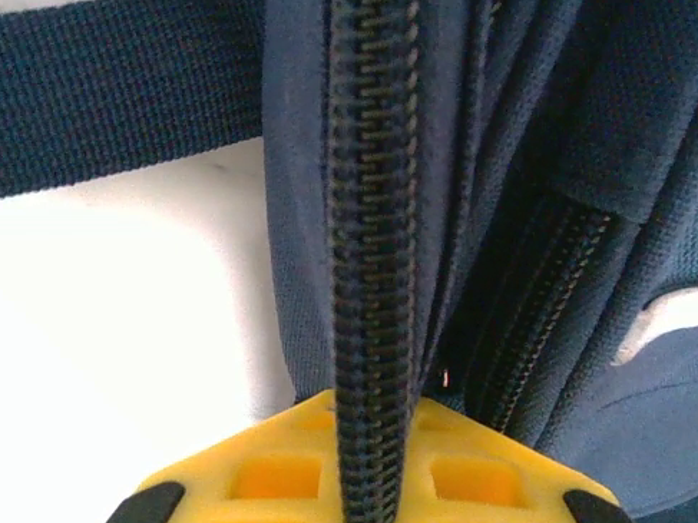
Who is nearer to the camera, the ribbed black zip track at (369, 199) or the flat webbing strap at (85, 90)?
ribbed black zip track

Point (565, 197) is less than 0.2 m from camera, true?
Yes

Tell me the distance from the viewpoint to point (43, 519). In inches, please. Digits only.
5.0

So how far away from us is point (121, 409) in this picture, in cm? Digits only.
12.6

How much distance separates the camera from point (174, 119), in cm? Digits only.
9.4

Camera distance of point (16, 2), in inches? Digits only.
3.3

